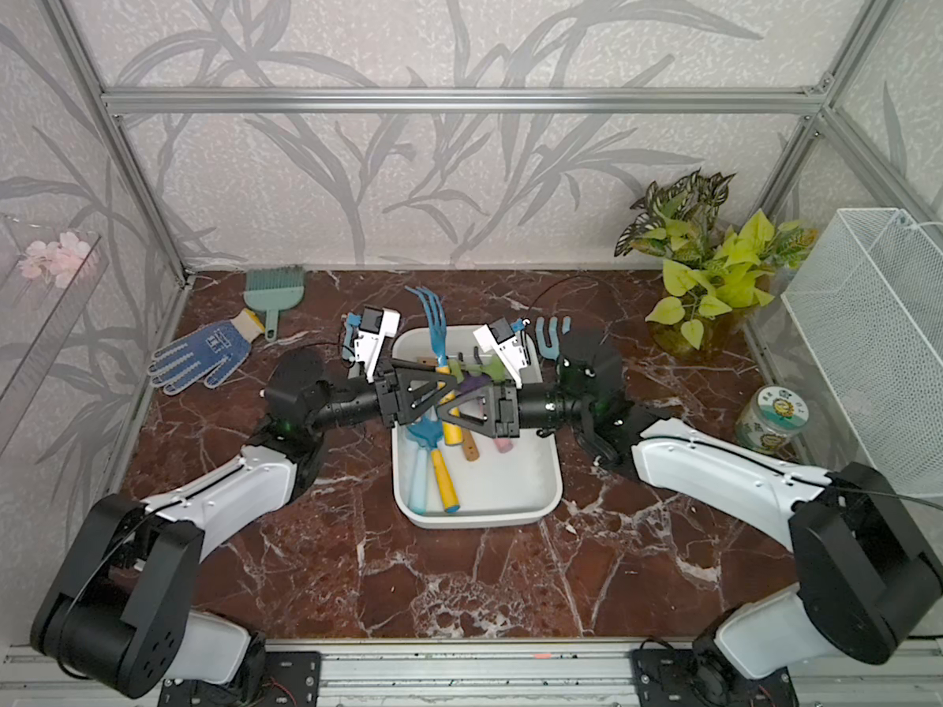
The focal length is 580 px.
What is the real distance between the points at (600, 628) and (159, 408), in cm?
79.2
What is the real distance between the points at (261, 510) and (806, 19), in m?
1.03
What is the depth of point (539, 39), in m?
0.91
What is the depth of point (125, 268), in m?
1.08
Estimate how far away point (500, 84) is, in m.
0.97
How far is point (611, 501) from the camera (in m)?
0.91
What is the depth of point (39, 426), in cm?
84.6
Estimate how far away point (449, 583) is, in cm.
83.1
